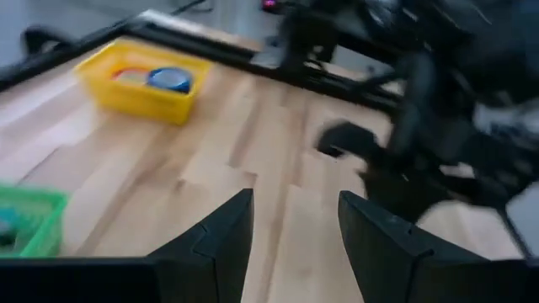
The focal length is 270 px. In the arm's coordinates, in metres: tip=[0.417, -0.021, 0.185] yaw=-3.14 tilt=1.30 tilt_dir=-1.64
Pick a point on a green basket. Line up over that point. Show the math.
Green basket: at (38, 205)
Where the gripper would land: below the picture
Error right in the picture ≈ -0.193 m
Error up in the picture ≈ 0.096 m
Picture right, in the arm's axes = (cos(yaw), sin(yaw)) = (cos(-3.14), sin(-3.14)) = (-1.000, -0.002)
Picture up, in the arm's axes = (-sin(yaw), cos(yaw)) = (0.002, -1.000)
Move = error right × picture right + error up × picture up = -0.193 × (-1.000, -0.002) + 0.096 × (0.002, -1.000) = (0.193, -0.096) m
New position = tip + move = (0.417, -0.021) + (0.193, -0.096) = (0.610, -0.117) m
Distance to move = √(0.193² + (-0.096)²) = 0.216 m
Lined up already (within 0.02 m)? 0.216 ≥ 0.02, so no
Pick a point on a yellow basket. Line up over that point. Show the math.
Yellow basket: at (162, 104)
Where the gripper would land: below the picture
Error right in the picture ≈ -0.166 m
Error up in the picture ≈ 0.364 m
Picture right, in the arm's axes = (cos(yaw), sin(yaw)) = (cos(-3.14), sin(-3.14)) = (-1.000, -0.002)
Picture up, in the arm's axes = (-sin(yaw), cos(yaw)) = (0.002, -1.000)
Move = error right × picture right + error up × picture up = -0.166 × (-1.000, -0.002) + 0.364 × (0.002, -1.000) = (0.167, -0.364) m
New position = tip + move = (0.417, -0.021) + (0.167, -0.364) = (0.584, -0.385) m
Distance to move = √(0.167² + (-0.364)²) = 0.400 m
Lined up already (within 0.02 m)? 0.400 ≥ 0.02, so no
